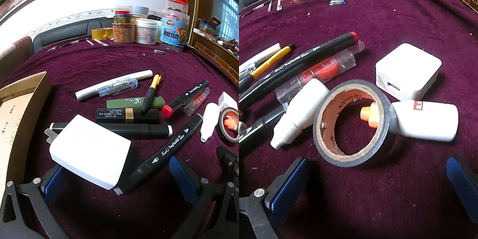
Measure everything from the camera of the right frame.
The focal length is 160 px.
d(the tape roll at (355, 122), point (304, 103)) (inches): 1.7
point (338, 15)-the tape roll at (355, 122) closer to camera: tape roll at (355, 122)
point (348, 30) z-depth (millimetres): 199
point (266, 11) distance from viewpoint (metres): 0.331
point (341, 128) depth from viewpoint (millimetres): 127
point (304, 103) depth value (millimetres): 116
